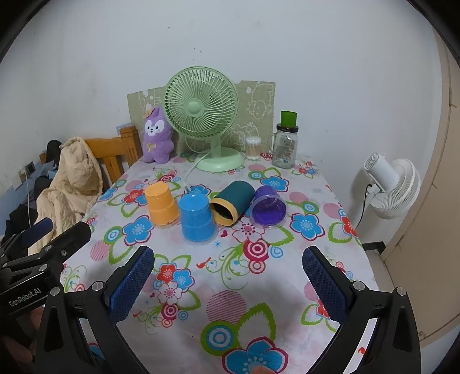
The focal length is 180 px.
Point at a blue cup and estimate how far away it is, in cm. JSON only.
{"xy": [197, 220], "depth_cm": 29.7}
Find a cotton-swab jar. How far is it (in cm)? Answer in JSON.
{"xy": [254, 148], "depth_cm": 60.1}
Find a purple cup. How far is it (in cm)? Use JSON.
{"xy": [269, 209], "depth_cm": 35.9}
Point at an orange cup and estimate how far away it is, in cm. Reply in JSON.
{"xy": [162, 204], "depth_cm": 33.5}
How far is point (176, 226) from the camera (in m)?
0.365
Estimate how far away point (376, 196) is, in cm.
55.5
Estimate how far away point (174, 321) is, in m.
0.203
